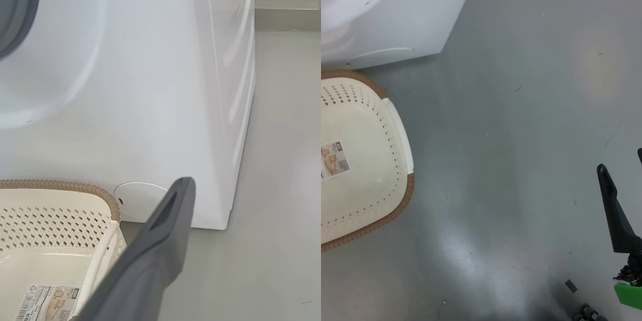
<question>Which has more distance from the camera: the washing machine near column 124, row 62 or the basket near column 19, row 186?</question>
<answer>the basket</answer>
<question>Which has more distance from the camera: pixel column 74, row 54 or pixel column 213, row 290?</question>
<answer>pixel column 213, row 290</answer>
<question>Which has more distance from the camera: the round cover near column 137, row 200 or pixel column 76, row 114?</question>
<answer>the round cover near column 137, row 200</answer>
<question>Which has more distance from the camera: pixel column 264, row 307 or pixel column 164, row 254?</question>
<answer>pixel column 264, row 307</answer>
